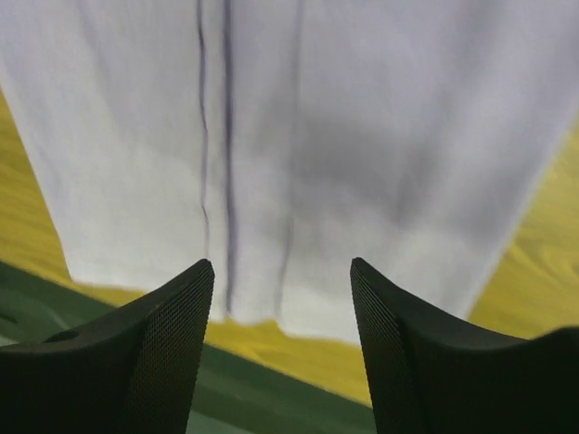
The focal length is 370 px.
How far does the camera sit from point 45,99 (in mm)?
175

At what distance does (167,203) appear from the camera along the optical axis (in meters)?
0.198

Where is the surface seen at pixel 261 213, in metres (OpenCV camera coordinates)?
(-0.014, -0.002, 0.188)

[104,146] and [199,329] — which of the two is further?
[104,146]

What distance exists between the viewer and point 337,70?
138 mm

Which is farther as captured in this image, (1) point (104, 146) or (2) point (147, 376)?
(1) point (104, 146)

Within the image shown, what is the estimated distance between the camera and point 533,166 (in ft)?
0.468

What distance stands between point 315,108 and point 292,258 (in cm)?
8.6

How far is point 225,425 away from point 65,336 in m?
0.342

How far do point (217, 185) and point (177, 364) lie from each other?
0.320 ft

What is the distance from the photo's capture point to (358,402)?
282mm

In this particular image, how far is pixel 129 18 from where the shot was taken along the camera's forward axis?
0.469 feet

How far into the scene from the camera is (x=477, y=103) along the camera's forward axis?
13.3cm

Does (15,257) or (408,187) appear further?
(15,257)

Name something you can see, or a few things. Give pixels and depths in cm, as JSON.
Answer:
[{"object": "hem", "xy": [319, 319], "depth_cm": 22.8}]

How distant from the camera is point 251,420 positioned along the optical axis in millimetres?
344

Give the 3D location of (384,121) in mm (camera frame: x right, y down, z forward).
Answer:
(38, -38, 146)

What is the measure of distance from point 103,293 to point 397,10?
0.853 feet
